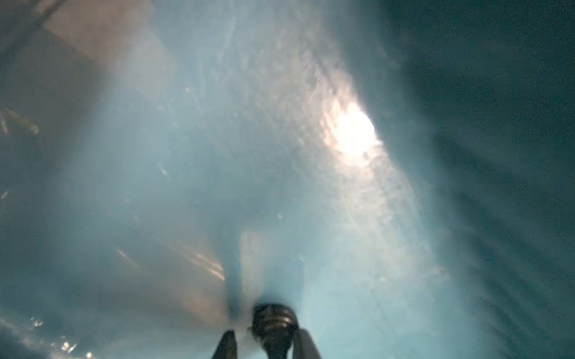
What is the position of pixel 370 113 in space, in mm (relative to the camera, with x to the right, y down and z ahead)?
(18, -14, 66)

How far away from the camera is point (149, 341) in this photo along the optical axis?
9.9 centimetres

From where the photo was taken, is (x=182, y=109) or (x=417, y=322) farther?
(x=417, y=322)

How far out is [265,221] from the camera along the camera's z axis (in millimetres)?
79

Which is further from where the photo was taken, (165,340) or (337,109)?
(165,340)

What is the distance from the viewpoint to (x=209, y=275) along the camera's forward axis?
86 millimetres

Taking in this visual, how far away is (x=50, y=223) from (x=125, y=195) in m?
0.023

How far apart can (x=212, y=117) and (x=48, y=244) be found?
59 millimetres

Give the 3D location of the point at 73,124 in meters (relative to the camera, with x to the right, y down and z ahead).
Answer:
(-0.048, -0.011, 0.061)

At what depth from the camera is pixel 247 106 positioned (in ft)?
0.208

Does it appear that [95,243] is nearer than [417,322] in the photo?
Yes

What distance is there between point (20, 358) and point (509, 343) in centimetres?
16.5

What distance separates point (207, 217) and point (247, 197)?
0.012m

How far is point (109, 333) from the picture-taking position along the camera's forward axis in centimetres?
9.5

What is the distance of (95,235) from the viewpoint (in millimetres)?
76

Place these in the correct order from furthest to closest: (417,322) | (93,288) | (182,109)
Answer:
(417,322) > (93,288) > (182,109)

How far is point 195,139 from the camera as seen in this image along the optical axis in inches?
2.59

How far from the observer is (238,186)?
73 mm

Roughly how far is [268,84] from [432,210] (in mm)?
53

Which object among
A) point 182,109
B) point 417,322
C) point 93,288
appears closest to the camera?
point 182,109

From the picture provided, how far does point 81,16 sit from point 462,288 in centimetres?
12.1

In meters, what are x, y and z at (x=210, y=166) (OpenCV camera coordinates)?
(-0.019, -0.003, 0.069)

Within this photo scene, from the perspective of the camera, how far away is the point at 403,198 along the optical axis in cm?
7.9
